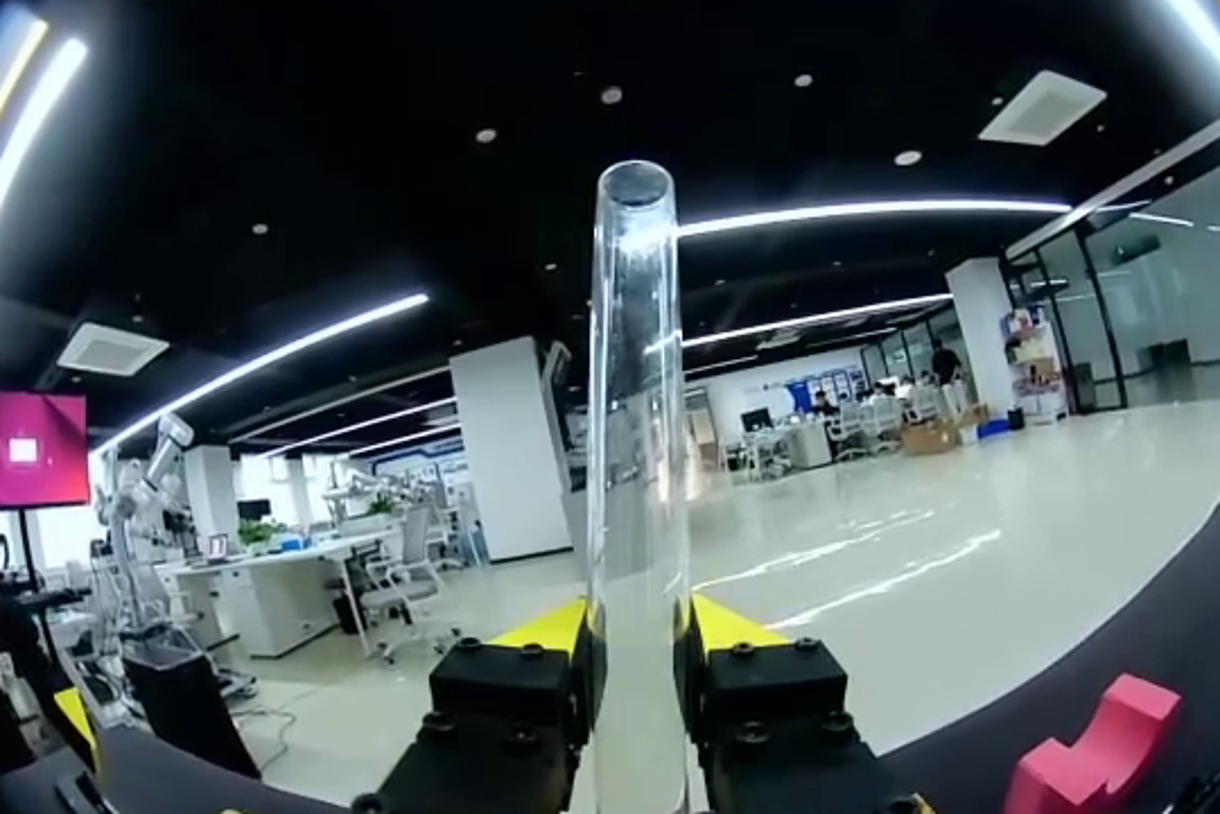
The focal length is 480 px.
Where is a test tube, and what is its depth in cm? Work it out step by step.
Location: (640, 602)
Endpoints: (590, 553), (687, 553)
Span in the image = 687 - 590 = 97 px
Real span ≈ 2.1 cm
Depth = focal length · real span / span in the image = 480 · 2.1 / 97 = 10.4 cm
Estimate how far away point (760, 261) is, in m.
4.615
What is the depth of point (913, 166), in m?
3.166
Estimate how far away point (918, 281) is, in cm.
542.5
